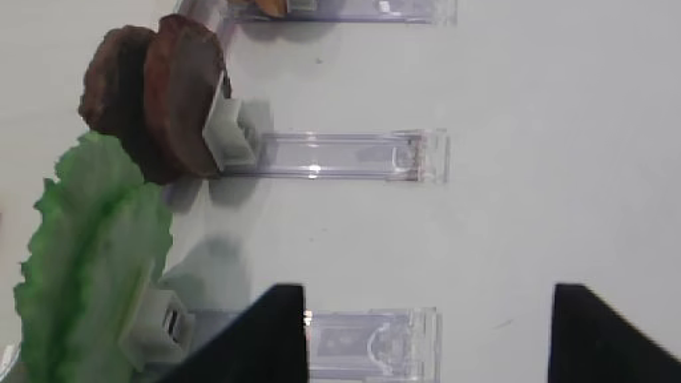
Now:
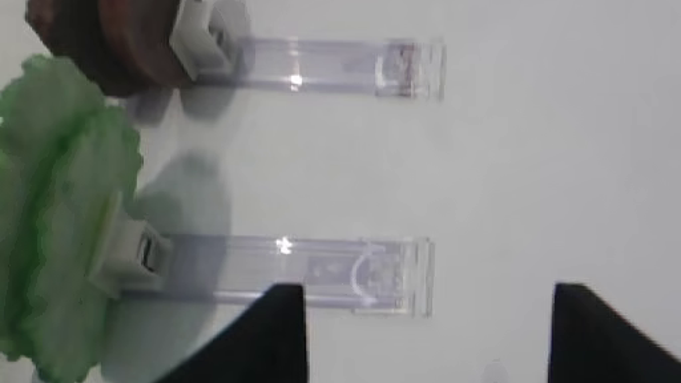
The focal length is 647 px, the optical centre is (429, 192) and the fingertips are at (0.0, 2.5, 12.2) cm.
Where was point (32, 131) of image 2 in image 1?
[83, 194]
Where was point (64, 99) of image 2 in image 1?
[110, 171]
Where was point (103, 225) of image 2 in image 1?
[134, 293]
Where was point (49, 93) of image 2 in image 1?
[99, 164]
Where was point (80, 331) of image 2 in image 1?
out of view
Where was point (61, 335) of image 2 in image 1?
out of view
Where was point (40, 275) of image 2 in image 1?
[80, 323]
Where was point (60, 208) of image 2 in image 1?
[101, 263]
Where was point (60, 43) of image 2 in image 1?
[107, 132]
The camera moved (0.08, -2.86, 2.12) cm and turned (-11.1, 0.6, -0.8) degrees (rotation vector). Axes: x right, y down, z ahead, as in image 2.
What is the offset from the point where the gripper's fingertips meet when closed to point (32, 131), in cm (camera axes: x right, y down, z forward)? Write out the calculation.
Same point in image 1: (83, 194)
Lens distortion: small
Without the rotation = (83, 194) rotated by (11.1, -0.6, 0.8) degrees = (68, 62)
Shift in y = 62 - 131 = -69 px
Pixels from centre = 62 - 192 = -130 px
Depth = (focal length * move down - pixels from centre * move ahead) / shift = (647 * (-2.86) - (-130) * 2.12) / (-69) = (-1850.42 - (-275.6)) / (-69) = -1574.82 / (-69) = 22.8 cm
Right of the camera ~ -13.8 cm
Down from the camera ~ -2.1 cm
Offset = (right, down, depth) - fingertips = (-13.8, -2.1, 22.8) - (0.0, 2.5, 12.2) = (-13.8, -4.6, 10.6) cm
Between the fingers? no
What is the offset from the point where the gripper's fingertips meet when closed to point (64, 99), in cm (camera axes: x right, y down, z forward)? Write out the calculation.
Same point in image 1: (110, 171)
Lens distortion: small
Without the rotation = (110, 171) rotated by (11.1, -0.6, 0.8) degrees = (94, 38)
Shift in y = 38 - 99 = -61 px
Pixels from centre = 38 - 192 = -154 px
Depth = (focal length * move down - pixels from centre * move ahead) / shift = (647 * (-2.86) - (-154) * 2.12) / (-61) = (-1850.42 - (-326.48)) / (-61) = -1523.94 / (-61) = 25.0 cm
Right of the camera = (x - centre x) * depth / focal length = (64 - 429) * 25.0 / 647 = -14.1 cm
Down from the camera = (y - centre y) * depth / focal length = (99 - 192) * 25.0 / 647 = -3.6 cm
Offset = (right, down, depth) - fingertips = (-14.1, -3.6, 25.0) - (0.0, 2.5, 12.2) = (-14.1, -6.1, 12.8) cm
Between the fingers? no
